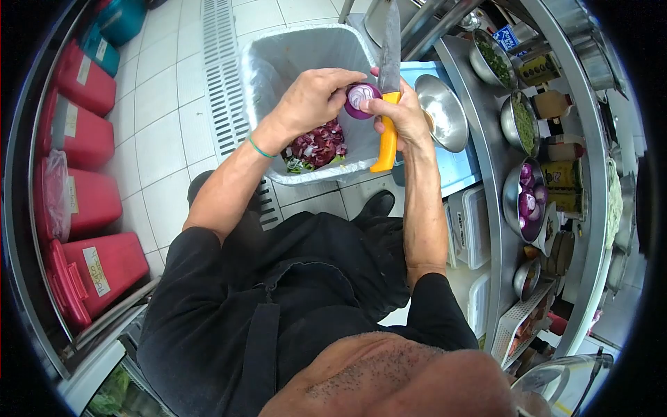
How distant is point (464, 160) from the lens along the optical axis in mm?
502

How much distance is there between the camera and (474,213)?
0.519m

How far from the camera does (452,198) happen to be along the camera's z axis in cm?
58.9

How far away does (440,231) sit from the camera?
32.6cm

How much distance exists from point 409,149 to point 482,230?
455 millimetres

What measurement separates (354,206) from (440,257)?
57.9 centimetres

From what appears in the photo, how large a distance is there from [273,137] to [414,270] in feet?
1.069

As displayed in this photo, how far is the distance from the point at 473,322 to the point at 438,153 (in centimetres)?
57.0

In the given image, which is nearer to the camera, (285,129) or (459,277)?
(285,129)

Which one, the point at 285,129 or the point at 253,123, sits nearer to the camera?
the point at 285,129

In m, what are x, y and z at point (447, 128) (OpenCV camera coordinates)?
(0.300, -0.194, 0.444)

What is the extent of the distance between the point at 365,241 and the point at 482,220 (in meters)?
0.396

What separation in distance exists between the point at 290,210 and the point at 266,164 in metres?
0.570

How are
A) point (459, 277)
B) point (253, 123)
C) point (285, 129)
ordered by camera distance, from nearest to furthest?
point (285, 129), point (253, 123), point (459, 277)

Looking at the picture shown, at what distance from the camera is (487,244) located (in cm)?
54.1

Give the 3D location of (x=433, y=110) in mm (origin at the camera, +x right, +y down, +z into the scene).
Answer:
(272, -248, 457)

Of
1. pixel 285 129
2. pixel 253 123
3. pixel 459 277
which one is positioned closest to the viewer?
pixel 285 129

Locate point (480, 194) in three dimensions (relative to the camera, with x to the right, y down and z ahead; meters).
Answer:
(0.456, -0.037, 0.517)

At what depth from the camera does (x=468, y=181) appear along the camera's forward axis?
497mm

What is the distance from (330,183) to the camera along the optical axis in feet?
2.866

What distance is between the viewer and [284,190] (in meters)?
0.854

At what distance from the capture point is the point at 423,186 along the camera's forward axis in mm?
314
